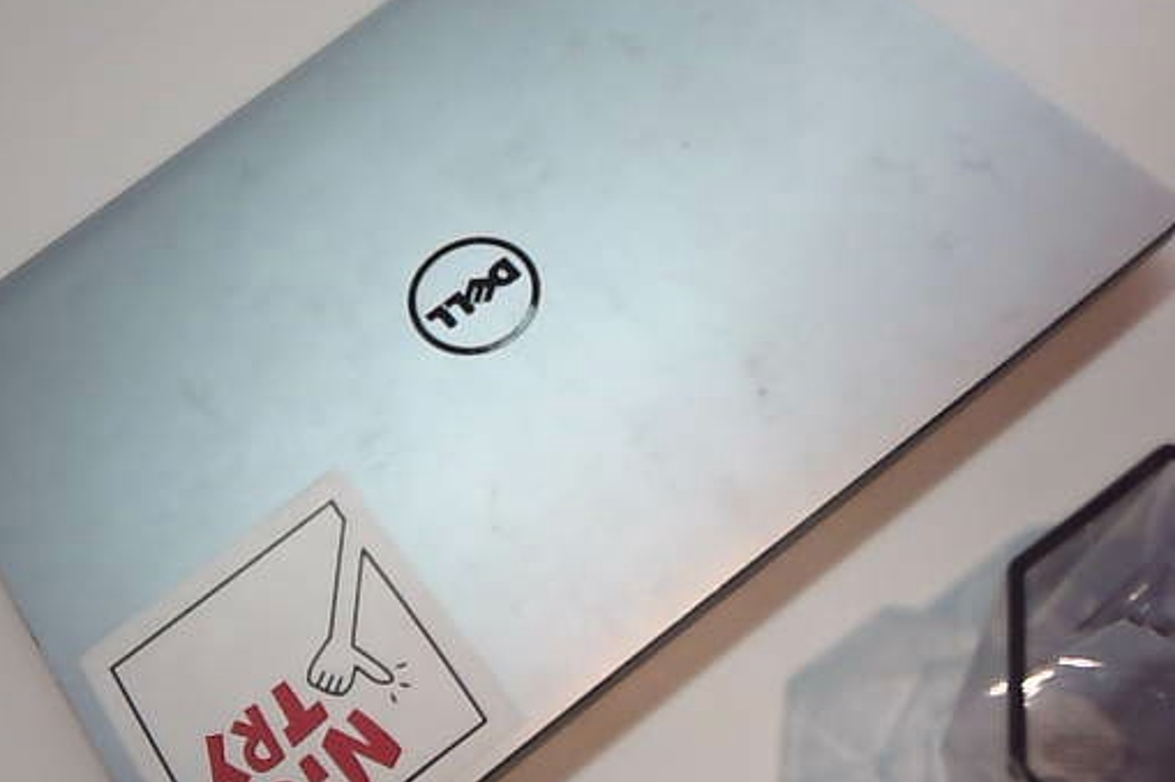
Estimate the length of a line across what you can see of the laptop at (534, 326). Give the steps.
Actual span ≈ 32.2 cm
Endpoints: (55, 670), (948, 30)
Apparent span = √((948 - 55)² + (670 - 30)²) = 1099 px
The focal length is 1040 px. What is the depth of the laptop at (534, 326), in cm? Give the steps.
Depth = focal length · actual span / apparent span = 1040 · 32.2 / 1099 = 30.5 cm
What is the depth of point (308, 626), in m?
0.286
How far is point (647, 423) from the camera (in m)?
0.289
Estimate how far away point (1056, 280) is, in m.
0.283
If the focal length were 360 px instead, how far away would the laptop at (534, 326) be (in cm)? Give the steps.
Depth = focal length · actual span / apparent span = 360 · 32.2 / 1099 = 10.5 cm
